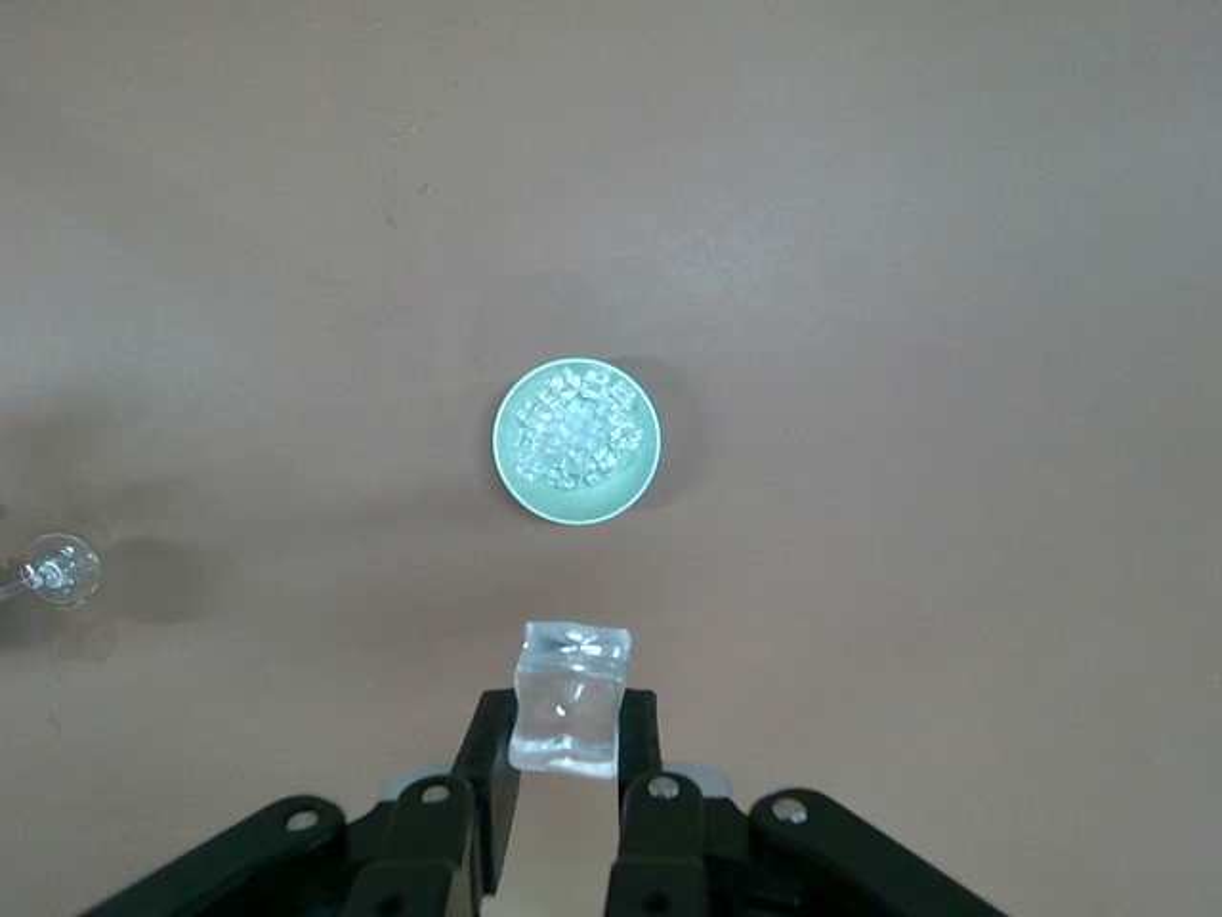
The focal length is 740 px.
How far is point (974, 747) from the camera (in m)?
0.682
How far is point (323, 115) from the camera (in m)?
0.605
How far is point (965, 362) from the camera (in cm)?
63.1
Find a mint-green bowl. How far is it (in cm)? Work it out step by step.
Location: (587, 505)
Opposite edges: (493, 441), (659, 441)
Size in the image = 659 - 493 = 166 px
Physical size ≈ 13.5 cm
Depth = focal length * physical size / size in the image = 740 * 13.5 / 166 = 60.2 cm
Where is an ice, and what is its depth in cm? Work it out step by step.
Location: (569, 679)
Opposite edges: (560, 770), (577, 623)
Size in the image = sqrt((577 - 560)^2 + (770 - 623)^2) = 148 px
Physical size ≈ 3.1 cm
Depth = focal length * physical size / size in the image = 740 * 3.1 / 148 = 15.5 cm
